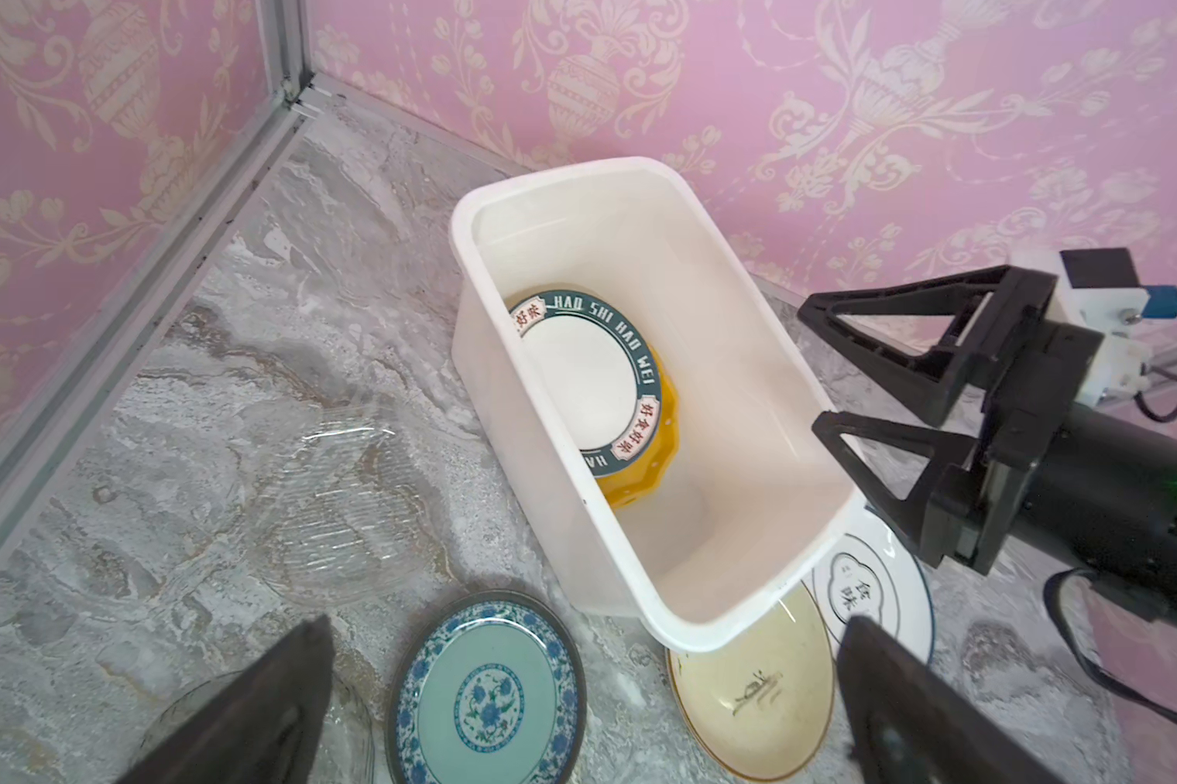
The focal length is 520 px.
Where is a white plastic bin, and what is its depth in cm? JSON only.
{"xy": [712, 525], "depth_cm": 53.2}
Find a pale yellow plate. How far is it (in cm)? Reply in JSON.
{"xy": [753, 693], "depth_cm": 47.9}
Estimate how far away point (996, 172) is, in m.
0.57
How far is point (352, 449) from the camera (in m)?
0.45
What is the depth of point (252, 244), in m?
0.49
